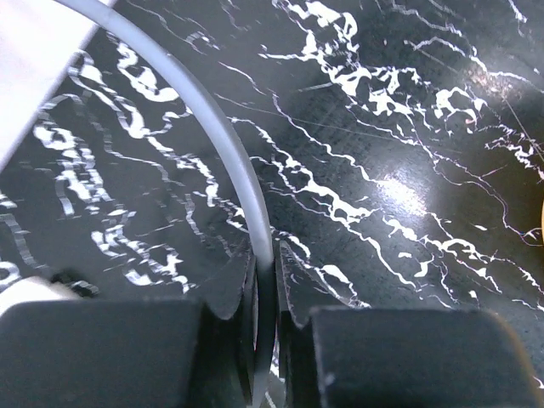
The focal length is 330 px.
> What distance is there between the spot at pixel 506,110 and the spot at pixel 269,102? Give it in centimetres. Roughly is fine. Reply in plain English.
It comes to 21 cm.
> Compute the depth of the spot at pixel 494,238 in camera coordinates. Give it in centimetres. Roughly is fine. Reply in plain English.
I'd estimate 29 cm.
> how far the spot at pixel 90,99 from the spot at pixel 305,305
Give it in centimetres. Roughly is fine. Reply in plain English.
The distance is about 35 cm.
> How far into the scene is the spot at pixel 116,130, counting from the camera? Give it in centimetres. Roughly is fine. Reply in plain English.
The camera is 33 cm from the spot at pixel 116,130.
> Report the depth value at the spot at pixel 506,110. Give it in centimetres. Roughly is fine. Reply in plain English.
It's about 28 cm away.
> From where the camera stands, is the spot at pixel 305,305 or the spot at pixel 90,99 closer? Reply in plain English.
The spot at pixel 305,305, by the look of it.
